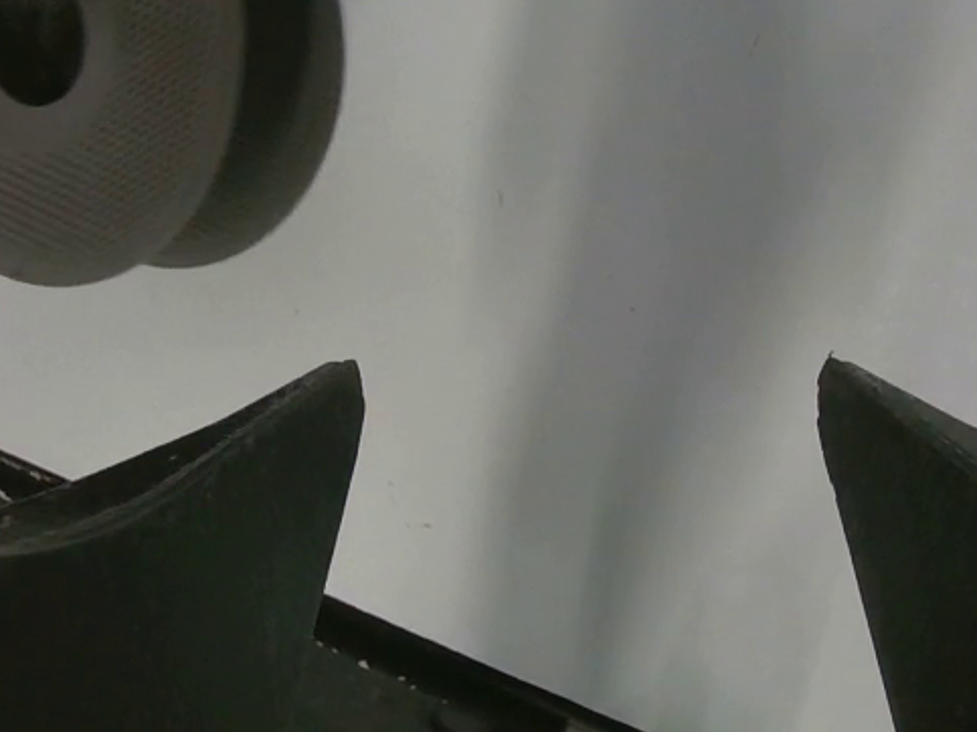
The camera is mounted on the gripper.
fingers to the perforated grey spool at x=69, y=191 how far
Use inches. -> Around 10.5 in.
